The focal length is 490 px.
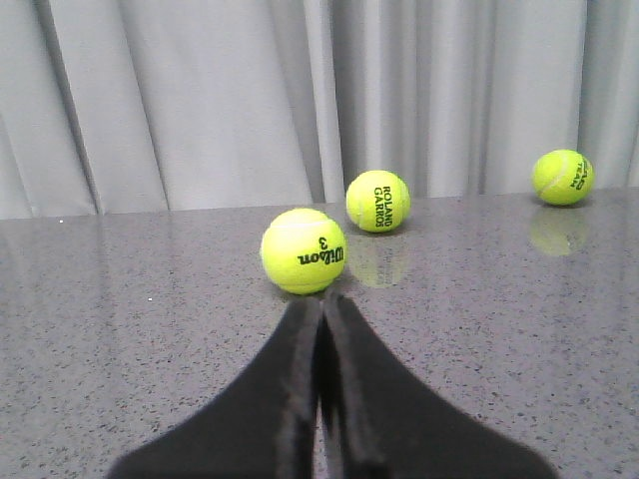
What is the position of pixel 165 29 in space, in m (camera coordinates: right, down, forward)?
(-0.191, -0.232, 0.608)

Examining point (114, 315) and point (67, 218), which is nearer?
point (114, 315)

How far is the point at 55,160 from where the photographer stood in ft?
2.17

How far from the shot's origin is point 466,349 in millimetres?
309

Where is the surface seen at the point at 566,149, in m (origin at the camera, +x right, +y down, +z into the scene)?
(0.317, -0.088, 0.636)

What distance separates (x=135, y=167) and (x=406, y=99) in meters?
0.37

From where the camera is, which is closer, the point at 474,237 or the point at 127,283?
the point at 127,283

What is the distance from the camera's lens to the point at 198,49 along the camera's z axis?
61.2cm

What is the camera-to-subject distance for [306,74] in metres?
0.63

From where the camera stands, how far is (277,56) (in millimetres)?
609

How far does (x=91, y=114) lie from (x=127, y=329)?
377 millimetres

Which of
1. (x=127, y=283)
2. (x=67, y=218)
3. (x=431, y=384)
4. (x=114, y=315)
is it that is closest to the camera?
(x=431, y=384)

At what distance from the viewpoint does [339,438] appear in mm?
82

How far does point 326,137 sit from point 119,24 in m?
0.29

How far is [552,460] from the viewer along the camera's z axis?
0.721 feet

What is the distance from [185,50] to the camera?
2.013 feet

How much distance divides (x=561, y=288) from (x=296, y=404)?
363 mm

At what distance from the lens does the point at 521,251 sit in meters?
0.46

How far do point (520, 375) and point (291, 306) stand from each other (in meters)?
0.22

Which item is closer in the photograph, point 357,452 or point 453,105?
point 357,452

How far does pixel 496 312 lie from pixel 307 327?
0.28 meters

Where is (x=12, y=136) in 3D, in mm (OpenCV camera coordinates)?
(-404, -107, 648)

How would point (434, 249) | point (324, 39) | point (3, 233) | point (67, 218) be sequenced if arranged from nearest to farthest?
point (434, 249), point (324, 39), point (3, 233), point (67, 218)
